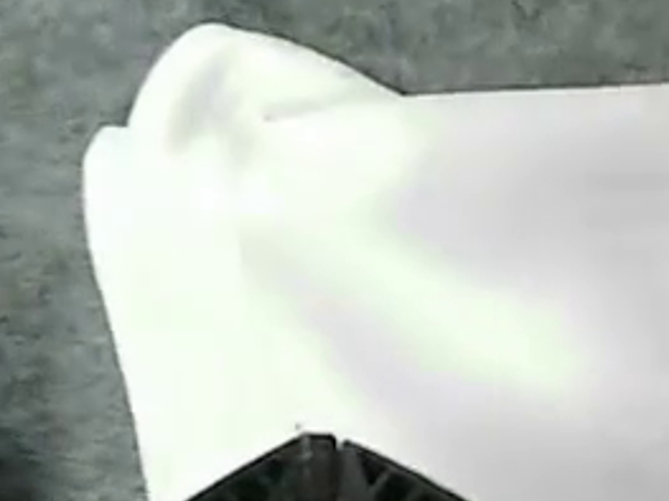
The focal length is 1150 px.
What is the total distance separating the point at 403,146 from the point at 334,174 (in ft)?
0.035

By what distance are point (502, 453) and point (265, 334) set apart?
4.0 centimetres

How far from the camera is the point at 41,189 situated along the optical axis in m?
0.168

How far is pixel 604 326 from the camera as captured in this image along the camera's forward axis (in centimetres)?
16.9

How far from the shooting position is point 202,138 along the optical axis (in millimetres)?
164

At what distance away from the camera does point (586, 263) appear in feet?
0.545

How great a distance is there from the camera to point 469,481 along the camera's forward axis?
175 millimetres

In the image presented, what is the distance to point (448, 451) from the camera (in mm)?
174

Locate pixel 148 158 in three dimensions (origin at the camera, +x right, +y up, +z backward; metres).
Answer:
(-0.026, 0.013, -0.166)

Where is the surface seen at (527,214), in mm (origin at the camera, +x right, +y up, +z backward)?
(28, 5, -165)

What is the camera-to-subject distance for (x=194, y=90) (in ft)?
0.533

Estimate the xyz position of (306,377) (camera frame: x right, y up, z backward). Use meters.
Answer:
(-0.004, -0.019, -0.173)

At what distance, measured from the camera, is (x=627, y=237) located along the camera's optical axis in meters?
0.165

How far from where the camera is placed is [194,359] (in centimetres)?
17.5

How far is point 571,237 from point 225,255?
0.165 feet

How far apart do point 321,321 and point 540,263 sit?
3.3 centimetres

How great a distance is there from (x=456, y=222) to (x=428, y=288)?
0.011m

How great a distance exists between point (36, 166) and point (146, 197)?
0.016 metres
